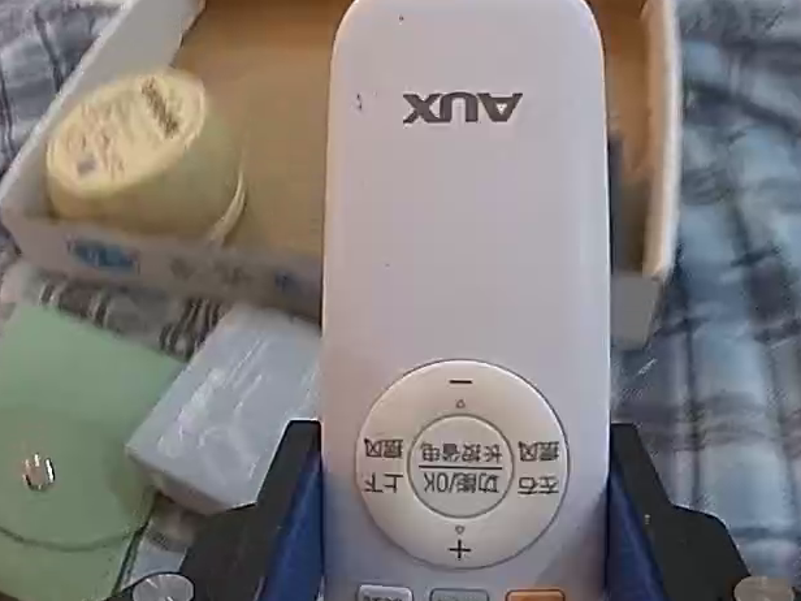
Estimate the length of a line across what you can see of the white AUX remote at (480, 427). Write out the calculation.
Actual size ≈ 3.9 cm
Edge pixels: (321, 427), (607, 427)
Size in the image = 607 − 321 = 286 px
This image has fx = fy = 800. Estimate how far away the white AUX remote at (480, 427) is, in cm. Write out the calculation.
Depth = focal length × actual size ÷ size in the image = 800 × 3.9 ÷ 286 = 10.9 cm
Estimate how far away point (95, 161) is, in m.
0.26
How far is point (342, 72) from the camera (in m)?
0.11
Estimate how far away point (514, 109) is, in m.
0.11
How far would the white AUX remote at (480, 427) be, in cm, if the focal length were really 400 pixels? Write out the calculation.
Depth = focal length × actual size ÷ size in the image = 400 × 3.9 ÷ 286 = 5.5 cm
